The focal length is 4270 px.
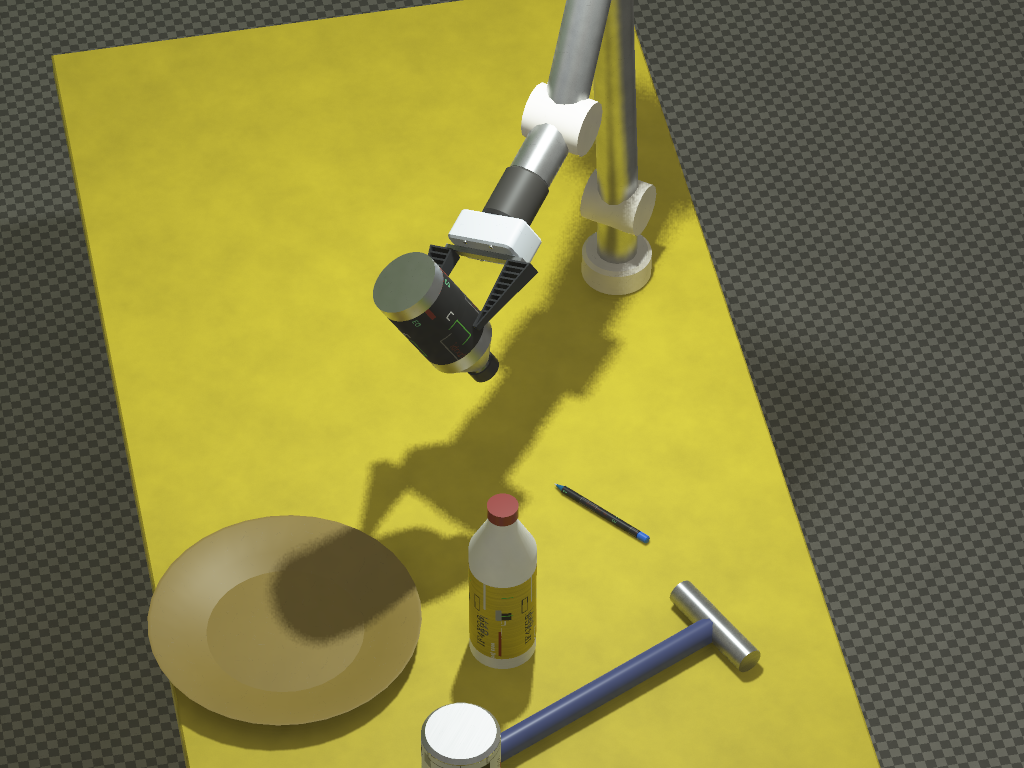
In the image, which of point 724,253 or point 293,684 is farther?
point 724,253

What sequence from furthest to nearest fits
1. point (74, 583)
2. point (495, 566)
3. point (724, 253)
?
point (724, 253) > point (74, 583) > point (495, 566)

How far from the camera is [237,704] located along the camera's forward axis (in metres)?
4.089

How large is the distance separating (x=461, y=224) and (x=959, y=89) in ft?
6.320

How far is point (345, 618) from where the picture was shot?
4.177 meters

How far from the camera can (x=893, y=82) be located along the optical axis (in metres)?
5.911

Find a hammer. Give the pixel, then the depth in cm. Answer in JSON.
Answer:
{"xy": [639, 669], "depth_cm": 410.8}

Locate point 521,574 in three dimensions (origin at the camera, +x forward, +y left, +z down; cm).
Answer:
(404.5, -0.9, 18.0)

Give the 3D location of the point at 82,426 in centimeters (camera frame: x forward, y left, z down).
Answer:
(546.6, 55.0, 5.4)

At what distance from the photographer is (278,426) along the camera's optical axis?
4.357m

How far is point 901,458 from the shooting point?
5.430 m

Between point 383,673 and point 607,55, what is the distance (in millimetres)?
653

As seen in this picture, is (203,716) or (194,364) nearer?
(203,716)

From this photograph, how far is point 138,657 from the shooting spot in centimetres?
520.4

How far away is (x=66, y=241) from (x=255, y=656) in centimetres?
165.3

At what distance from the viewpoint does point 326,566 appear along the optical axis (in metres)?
4.218

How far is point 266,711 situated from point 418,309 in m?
0.417

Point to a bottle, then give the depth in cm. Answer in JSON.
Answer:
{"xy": [502, 587], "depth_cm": 405.0}

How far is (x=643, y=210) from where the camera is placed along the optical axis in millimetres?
4419
